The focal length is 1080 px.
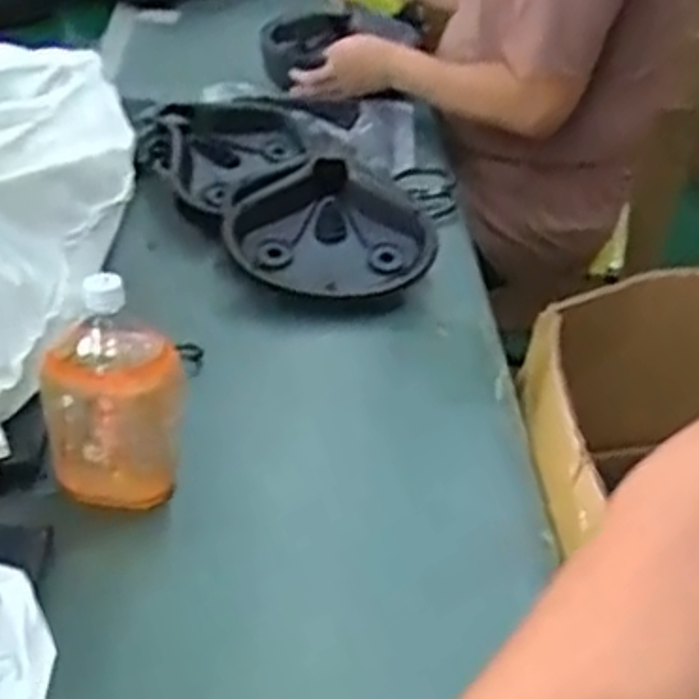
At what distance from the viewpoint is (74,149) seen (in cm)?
117.7

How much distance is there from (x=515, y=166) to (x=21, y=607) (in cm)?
107.2

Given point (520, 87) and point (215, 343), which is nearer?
point (215, 343)

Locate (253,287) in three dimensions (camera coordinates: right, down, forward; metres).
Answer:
(-0.110, -0.071, 1.241)

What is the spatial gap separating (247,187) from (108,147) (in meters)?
0.19

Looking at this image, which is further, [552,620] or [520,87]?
[520,87]

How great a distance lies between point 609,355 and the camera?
1196mm

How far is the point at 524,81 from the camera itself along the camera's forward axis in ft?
5.14

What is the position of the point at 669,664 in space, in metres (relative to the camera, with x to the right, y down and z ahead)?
(0.135, 0.132, 0.453)

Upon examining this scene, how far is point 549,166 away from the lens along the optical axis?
1.62 m

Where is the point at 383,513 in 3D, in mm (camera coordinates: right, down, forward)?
(34, 164, 1077)

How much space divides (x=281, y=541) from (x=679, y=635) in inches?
24.21

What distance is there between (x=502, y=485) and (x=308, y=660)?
0.883 ft

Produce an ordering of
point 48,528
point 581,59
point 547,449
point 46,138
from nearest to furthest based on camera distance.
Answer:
1. point 48,528
2. point 547,449
3. point 46,138
4. point 581,59

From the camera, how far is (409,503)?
1.08 m

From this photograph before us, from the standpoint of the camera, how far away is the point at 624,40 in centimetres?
154.4

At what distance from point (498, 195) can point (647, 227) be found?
631 mm

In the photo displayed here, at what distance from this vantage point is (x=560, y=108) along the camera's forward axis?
61.99 inches

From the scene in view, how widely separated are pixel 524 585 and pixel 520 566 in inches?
0.75

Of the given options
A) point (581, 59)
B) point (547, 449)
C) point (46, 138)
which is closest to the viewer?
point (547, 449)

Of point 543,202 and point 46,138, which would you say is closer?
point 46,138

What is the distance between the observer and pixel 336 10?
6.420 ft

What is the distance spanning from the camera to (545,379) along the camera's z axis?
1.11m
